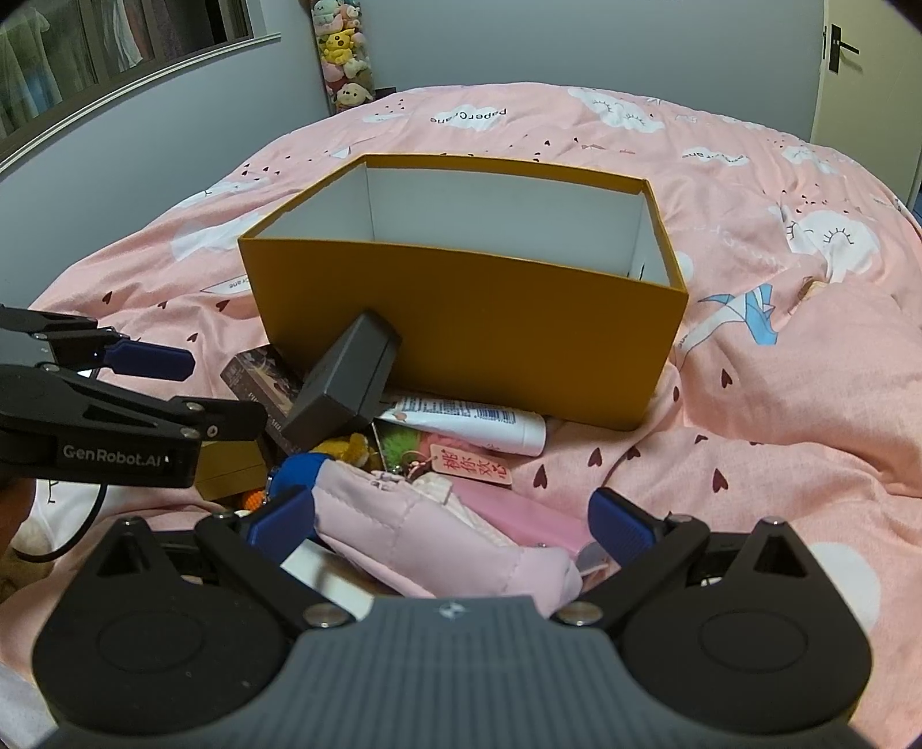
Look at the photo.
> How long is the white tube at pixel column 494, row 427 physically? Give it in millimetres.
104 millimetres
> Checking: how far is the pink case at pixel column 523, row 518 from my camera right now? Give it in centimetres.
25.1 centimetres
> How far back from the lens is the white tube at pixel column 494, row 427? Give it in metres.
0.273 metres
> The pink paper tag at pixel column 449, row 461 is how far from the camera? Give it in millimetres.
260 millimetres
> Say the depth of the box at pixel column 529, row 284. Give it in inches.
9.1 inches
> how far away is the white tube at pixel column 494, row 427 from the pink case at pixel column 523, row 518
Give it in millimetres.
61 millimetres
